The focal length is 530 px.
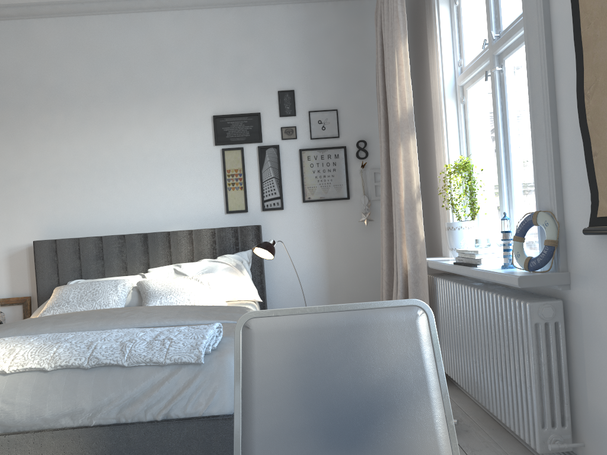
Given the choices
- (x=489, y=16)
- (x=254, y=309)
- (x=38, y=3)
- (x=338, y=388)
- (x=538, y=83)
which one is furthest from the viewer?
(x=38, y=3)

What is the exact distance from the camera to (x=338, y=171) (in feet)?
13.4

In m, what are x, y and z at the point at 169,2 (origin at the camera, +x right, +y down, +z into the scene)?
(-1.01, -1.78, 3.98)

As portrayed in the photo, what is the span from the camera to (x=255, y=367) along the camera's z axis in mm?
1075

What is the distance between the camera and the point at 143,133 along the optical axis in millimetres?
4050

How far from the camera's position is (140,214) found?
4.05 meters

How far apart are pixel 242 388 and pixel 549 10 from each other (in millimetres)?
1691

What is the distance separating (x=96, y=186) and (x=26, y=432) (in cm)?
250

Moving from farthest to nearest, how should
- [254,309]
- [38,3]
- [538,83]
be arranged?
[38,3], [254,309], [538,83]

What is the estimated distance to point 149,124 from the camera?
4053 millimetres

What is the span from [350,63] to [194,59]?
1.21 metres

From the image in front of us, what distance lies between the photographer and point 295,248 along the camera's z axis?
161 inches

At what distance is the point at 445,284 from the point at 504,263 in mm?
725

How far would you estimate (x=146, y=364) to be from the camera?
1900 mm

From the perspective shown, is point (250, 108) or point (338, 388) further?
point (250, 108)

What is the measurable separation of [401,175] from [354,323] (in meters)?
2.25

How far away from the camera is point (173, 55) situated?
4058mm

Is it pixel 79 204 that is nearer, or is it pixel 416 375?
pixel 416 375

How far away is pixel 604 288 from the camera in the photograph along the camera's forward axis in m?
1.66

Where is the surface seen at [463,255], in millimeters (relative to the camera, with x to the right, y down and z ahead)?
(761, 85, 2503)

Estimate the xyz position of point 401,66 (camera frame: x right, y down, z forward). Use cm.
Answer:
(58, -102, 313)

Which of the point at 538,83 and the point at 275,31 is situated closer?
the point at 538,83

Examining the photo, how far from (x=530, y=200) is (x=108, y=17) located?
11.1 feet
